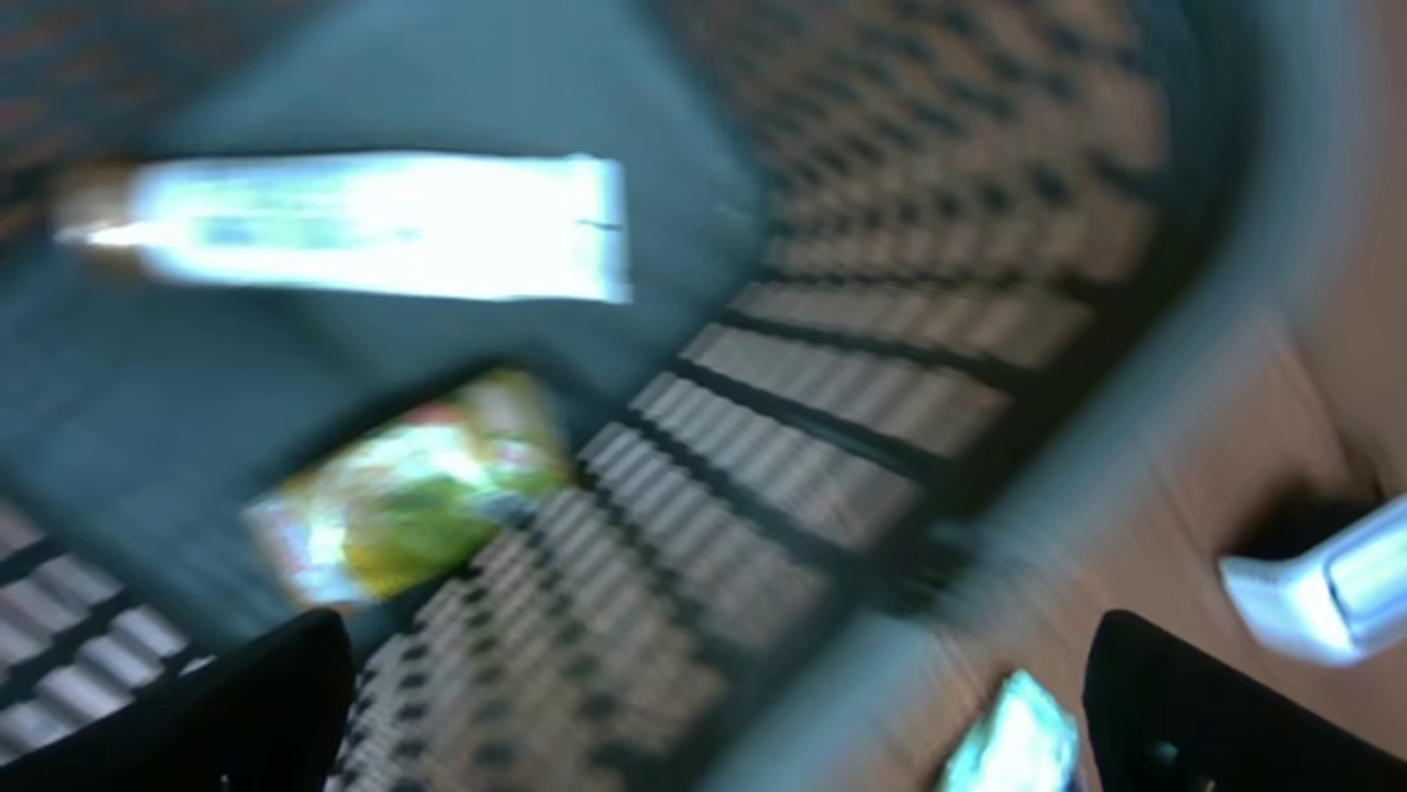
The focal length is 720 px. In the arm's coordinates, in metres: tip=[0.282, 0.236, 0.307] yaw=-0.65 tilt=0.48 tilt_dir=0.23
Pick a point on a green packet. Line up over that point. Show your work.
Green packet: at (399, 507)
Where the gripper would land: (535, 421)
Gap right in the image ≈ -0.060 m
Gap up in the image ≈ -0.037 m
Image right, in the arm's axes = (cos(yaw), sin(yaw)) = (cos(-0.65), sin(-0.65)) = (0.796, -0.605)
Image up, in the arm's axes = (-sin(yaw), cos(yaw)) = (0.605, 0.796)
Move = gap right * image right + gap up * image up = -0.060 * (0.796, -0.605) + (-0.037) * (0.605, 0.796) = (-0.070, 0.007) m
Goal = tip + move = (0.282, 0.236) + (-0.070, 0.007) = (0.212, 0.243) m
Length of the move = sqrt((-0.070)^2 + 0.007^2) = 0.070 m
Lined up before moving (within 0.02 m)? 0.070 >= 0.02, so no
